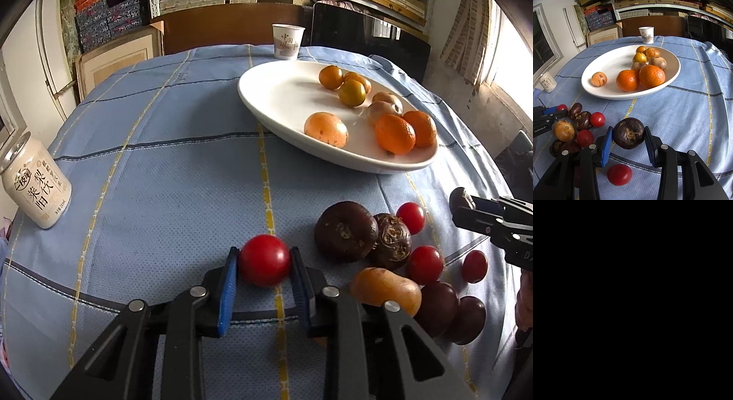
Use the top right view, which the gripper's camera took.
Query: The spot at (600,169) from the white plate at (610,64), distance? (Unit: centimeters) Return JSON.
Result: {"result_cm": 29.1}
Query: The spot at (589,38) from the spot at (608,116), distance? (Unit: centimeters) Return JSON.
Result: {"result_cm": 163.4}
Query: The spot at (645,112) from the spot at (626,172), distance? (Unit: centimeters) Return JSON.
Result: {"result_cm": 10.6}
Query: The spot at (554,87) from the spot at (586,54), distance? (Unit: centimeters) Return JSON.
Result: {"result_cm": 27.7}
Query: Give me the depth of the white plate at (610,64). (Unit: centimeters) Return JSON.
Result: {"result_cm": 29.3}
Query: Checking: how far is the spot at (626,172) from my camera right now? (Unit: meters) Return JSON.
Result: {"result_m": 0.090}
